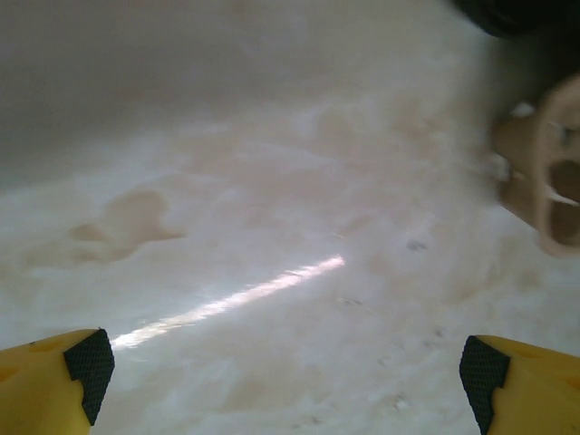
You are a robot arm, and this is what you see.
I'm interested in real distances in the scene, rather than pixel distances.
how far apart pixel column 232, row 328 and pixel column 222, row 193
71 mm

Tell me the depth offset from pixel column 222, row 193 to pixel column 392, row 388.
74 mm

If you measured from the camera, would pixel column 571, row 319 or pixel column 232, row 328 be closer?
pixel column 232, row 328

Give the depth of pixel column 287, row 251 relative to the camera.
186 mm

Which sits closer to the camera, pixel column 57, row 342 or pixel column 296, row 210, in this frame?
pixel column 57, row 342

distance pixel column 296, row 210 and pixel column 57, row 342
120 mm

